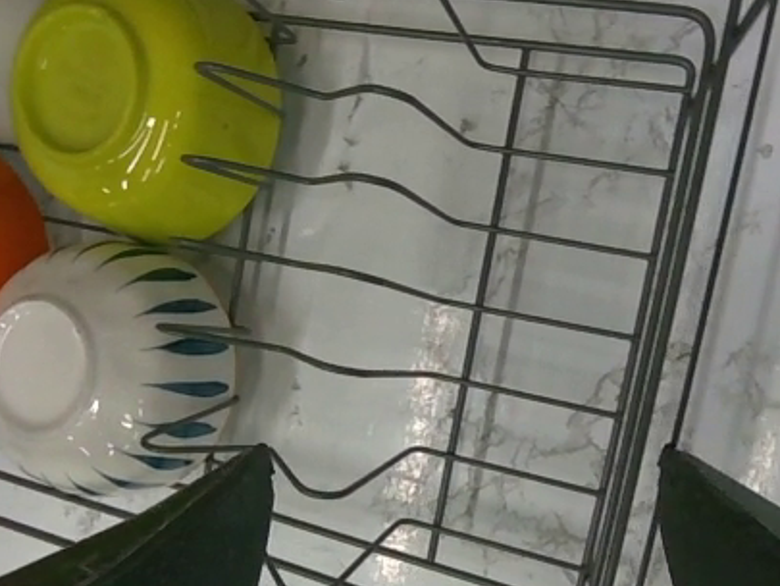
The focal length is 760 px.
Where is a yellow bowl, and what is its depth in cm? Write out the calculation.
Position in the image: (114, 103)
Opposite edges: (14, 80), (278, 133)
Size in the image = √((278 - 14)² + (133 - 80)²) = 269 px
Actual size ≈ 10.0 cm
Depth = focal length × actual size / size in the image = 760 × 10.0 / 269 = 28.3 cm
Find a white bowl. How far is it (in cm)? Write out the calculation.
Position in the image: (79, 372)
Opposite edges: (86, 246), (122, 488)
Size in the image = √((122 - 86)² + (488 - 246)²) = 245 px
Actual size ≈ 9.8 cm
Depth = focal length × actual size / size in the image = 760 × 9.8 / 245 = 30.4 cm
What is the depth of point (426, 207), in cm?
29.9
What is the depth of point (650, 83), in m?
0.294
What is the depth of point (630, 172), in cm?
29.7
